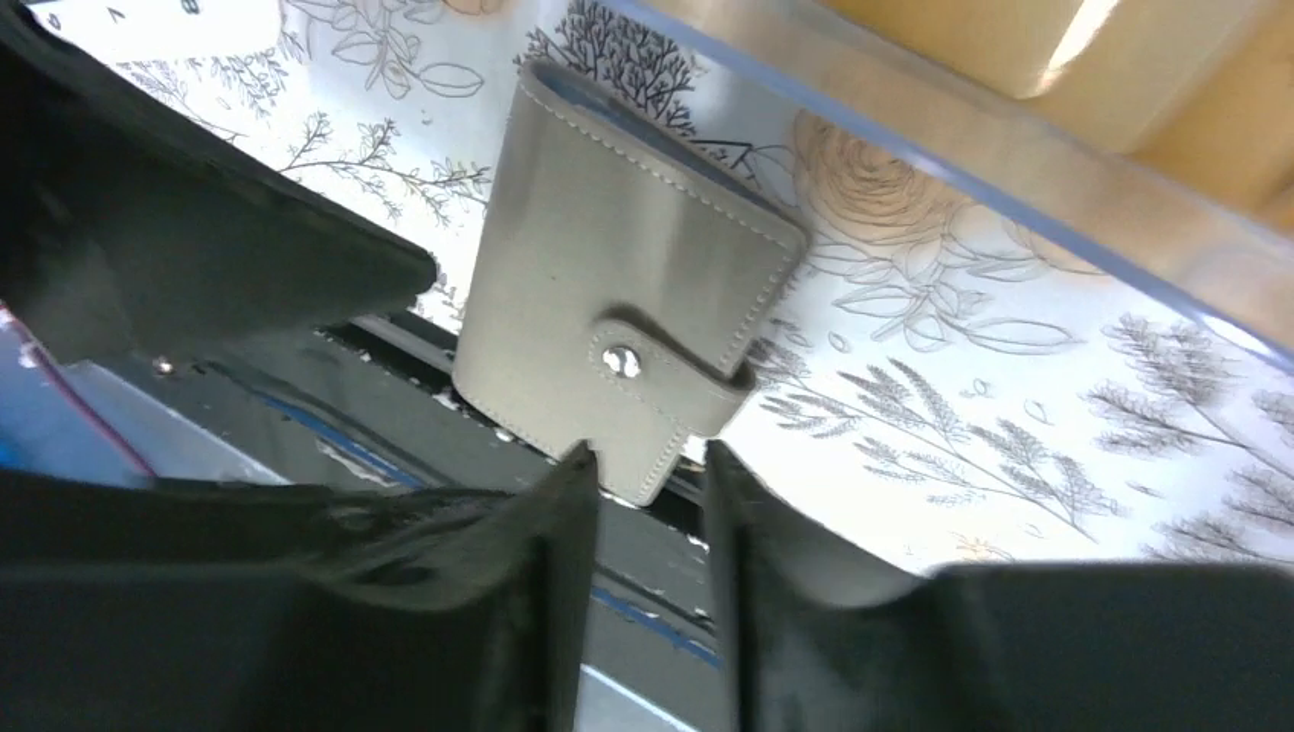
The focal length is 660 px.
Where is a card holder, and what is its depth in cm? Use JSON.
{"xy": [640, 255], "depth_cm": 15.8}
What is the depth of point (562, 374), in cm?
18.9
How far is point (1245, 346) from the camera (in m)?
0.125
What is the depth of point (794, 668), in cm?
6.9
